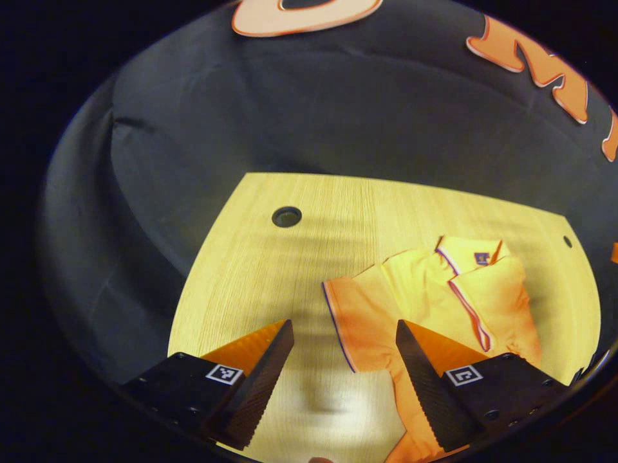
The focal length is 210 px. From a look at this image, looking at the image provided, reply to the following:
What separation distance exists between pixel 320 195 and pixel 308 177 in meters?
0.076

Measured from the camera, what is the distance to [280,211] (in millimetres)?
395

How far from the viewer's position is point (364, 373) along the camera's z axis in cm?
19.8

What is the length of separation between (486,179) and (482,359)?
1.555ft

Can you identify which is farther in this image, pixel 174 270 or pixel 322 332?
pixel 174 270

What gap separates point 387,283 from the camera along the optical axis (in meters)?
0.280

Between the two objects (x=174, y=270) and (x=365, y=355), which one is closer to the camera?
(x=365, y=355)

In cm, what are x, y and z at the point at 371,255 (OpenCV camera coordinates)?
(10.1, 4.4, 31.8)

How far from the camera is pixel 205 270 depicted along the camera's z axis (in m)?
0.318

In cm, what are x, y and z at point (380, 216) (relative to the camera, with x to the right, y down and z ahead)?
(13.3, -3.3, 37.1)

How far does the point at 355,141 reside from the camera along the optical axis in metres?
0.356

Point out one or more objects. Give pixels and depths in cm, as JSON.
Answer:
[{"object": "unfolded sleeve", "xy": [351, 315], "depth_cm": 25.3}]

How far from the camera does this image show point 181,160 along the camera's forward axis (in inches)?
14.64

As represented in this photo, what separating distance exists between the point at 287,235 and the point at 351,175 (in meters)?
0.208

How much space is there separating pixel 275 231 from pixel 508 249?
45.1 cm

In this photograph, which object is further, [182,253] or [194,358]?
[182,253]

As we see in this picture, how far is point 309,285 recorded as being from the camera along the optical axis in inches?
11.60

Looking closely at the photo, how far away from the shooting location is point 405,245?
0.321m
